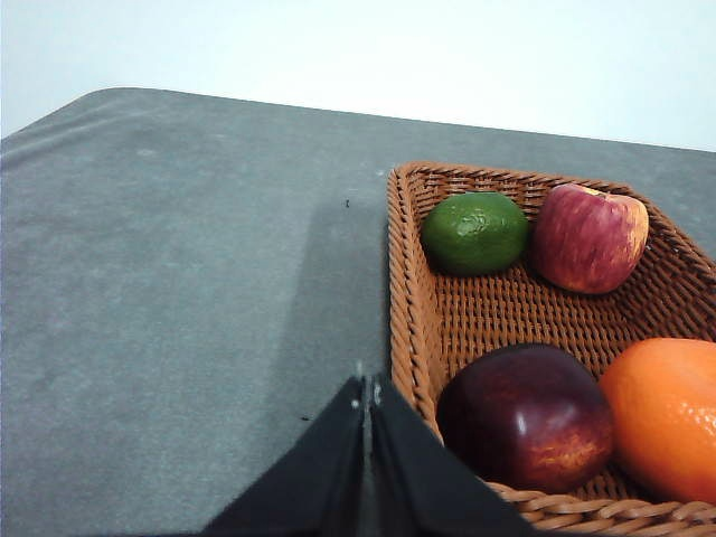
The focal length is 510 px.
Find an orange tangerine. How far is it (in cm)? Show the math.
Location: (666, 414)
Edges: (657, 338), (657, 491)
Apparent size = 491 - 338 = 153 px
True size ≈ 6.7 cm
Distance from the camera = focal length * true size / apparent size = 510 * 6.7 / 153 = 22.3 cm
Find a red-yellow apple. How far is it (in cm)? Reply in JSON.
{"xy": [589, 237], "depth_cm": 32.3}
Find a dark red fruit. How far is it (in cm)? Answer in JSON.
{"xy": [524, 416], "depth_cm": 19.1}
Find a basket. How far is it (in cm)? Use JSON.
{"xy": [405, 313], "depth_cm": 23.6}
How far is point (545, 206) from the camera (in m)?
0.348
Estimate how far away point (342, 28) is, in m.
0.652
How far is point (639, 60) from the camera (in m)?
0.665
